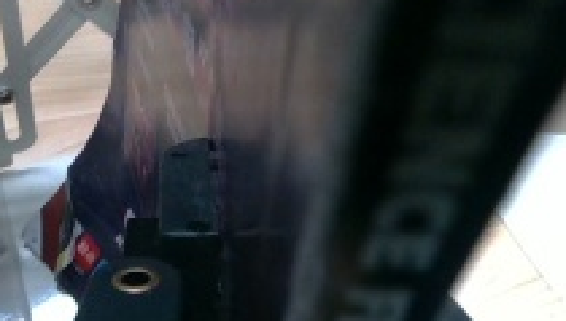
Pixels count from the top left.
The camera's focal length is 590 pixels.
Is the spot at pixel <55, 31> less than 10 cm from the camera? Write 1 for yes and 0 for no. 0
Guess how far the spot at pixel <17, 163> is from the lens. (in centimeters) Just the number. 28
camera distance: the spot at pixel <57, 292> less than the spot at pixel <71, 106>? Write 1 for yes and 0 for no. 1
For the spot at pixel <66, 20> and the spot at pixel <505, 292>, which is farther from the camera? spot at pixel <505, 292>
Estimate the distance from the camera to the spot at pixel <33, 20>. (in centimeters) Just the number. 23
